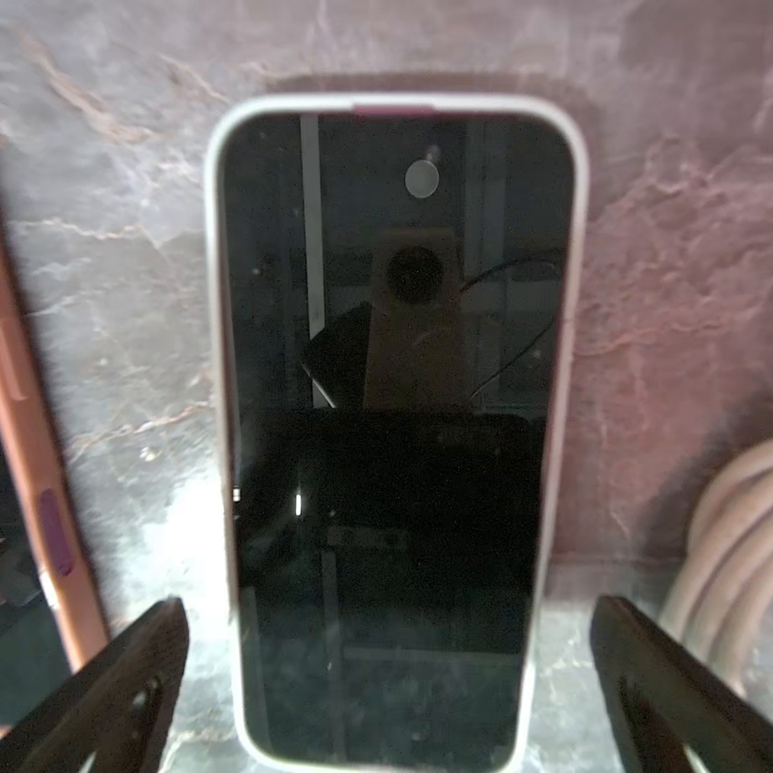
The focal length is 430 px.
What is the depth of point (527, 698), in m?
0.11
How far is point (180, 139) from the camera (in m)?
0.10
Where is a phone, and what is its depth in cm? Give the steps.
Location: (397, 210)
Endpoints: (218, 429), (561, 433)
Span in the image = sqrt((561 - 218)^2 + (433 - 429)^2) = 343 px
Real span ≈ 7.4 cm
Distance = focal length * real span / span in the image = 430 * 7.4 / 343 = 9.3 cm
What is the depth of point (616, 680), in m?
0.09
